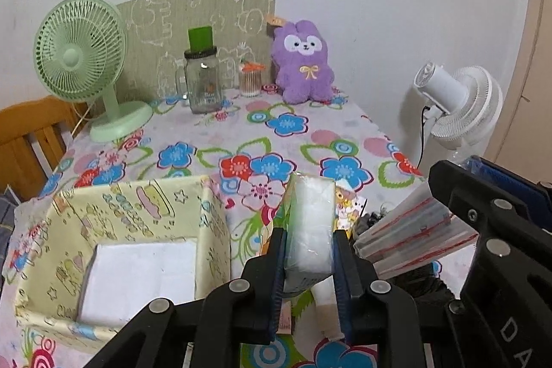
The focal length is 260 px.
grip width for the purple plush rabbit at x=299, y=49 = 0.117 m
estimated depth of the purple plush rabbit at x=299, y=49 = 0.557 m
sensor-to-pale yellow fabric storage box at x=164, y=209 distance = 0.236 m
